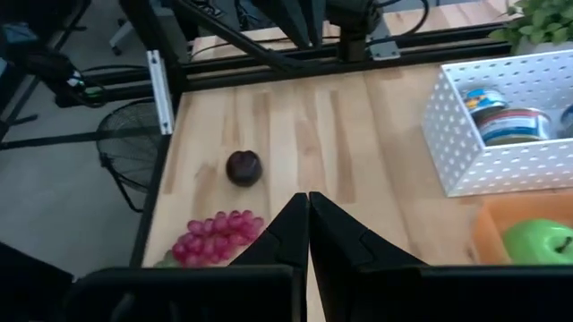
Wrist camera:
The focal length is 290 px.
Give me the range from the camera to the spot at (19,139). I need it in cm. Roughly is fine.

Its depth is about 187 cm.

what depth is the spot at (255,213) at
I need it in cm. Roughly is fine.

Its depth is about 44 cm.

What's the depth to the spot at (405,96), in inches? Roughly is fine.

About 21 in from the camera.

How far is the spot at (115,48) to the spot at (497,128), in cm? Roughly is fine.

Approximately 266 cm.

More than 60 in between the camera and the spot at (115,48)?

yep

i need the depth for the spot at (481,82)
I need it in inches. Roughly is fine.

About 16 in from the camera.

